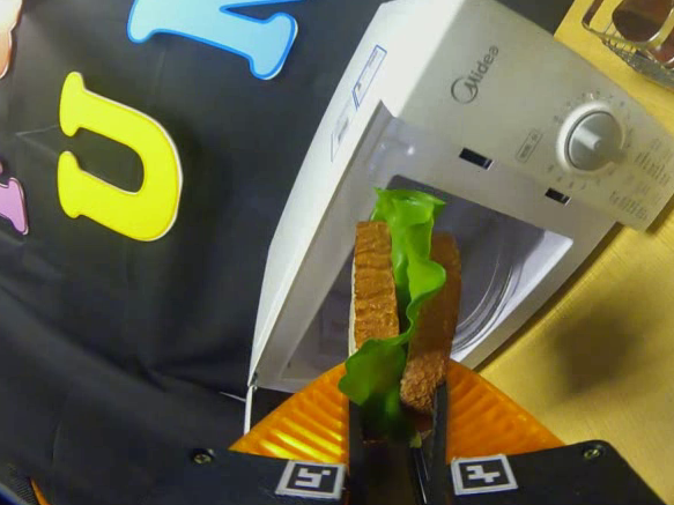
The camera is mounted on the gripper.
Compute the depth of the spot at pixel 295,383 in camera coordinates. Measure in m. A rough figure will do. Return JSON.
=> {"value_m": 0.36}
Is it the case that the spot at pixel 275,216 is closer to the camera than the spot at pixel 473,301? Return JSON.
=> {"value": false}
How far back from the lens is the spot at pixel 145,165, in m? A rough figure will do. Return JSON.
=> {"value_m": 0.55}
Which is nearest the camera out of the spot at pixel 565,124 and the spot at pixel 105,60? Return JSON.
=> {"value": "spot at pixel 565,124"}
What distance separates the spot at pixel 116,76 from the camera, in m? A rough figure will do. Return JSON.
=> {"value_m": 0.46}
